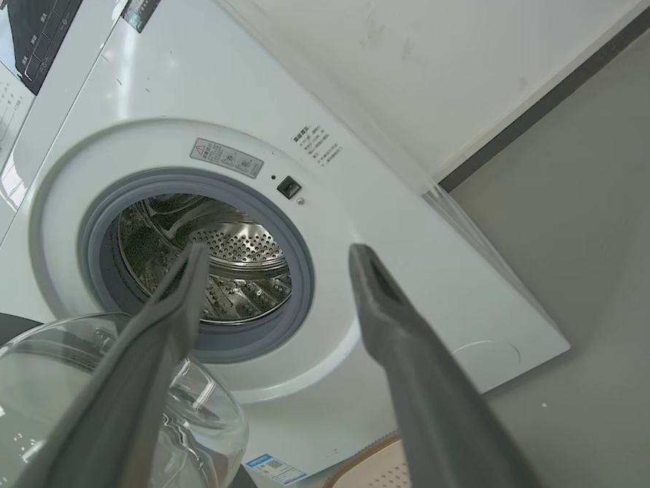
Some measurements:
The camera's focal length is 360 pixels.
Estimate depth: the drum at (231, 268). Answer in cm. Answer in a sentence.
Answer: The distance between the lens and the drum at (231, 268) is 89.4cm.
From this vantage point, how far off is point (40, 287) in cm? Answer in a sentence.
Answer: Point (40, 287) lies at roughly 48.5cm from the camera.
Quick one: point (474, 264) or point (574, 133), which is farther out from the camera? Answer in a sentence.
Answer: Of the pair point (574, 133) and point (474, 264), the one farther out is point (574, 133).
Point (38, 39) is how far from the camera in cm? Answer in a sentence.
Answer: From the viewpoint of this photo, point (38, 39) is 33.4cm away.
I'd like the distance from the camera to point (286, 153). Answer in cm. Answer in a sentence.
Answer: From the lens, point (286, 153) is about 38.4cm away.
